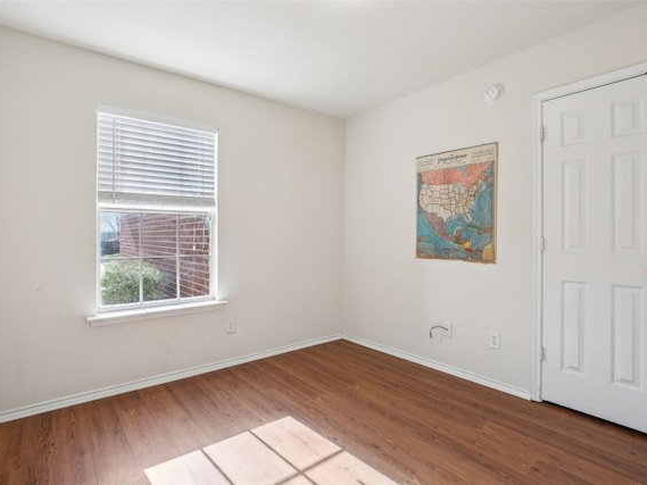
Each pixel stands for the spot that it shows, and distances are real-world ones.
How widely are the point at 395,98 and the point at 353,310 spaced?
2.35 meters

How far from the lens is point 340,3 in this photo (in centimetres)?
210

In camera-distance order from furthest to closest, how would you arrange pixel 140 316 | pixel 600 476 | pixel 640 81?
pixel 140 316, pixel 640 81, pixel 600 476

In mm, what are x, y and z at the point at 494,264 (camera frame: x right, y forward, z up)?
(1370, 2868, -173)

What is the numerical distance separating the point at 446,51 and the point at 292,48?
1.15 meters

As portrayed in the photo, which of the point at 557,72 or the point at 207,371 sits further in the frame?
the point at 207,371

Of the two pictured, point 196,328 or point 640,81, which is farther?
point 196,328

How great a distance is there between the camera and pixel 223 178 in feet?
10.6

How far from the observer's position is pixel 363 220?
3965mm

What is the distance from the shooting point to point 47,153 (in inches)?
93.2

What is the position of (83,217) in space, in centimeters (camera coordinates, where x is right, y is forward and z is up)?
(-176, 250, 18)

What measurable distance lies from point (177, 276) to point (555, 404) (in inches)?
121

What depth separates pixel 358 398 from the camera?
2.66 metres

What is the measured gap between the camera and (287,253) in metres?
3.72

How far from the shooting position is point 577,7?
7.11 ft

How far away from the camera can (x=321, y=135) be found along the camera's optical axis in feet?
13.0

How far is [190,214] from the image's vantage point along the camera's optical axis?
3.07 m

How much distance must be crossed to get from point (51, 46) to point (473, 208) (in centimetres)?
339

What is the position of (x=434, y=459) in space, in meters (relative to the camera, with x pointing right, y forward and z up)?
(0.61, 1.94, -1.19)

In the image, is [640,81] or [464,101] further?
[464,101]

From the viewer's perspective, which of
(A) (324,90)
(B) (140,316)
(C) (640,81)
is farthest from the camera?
(A) (324,90)

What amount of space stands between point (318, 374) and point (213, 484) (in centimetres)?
148

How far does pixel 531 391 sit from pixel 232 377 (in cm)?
236
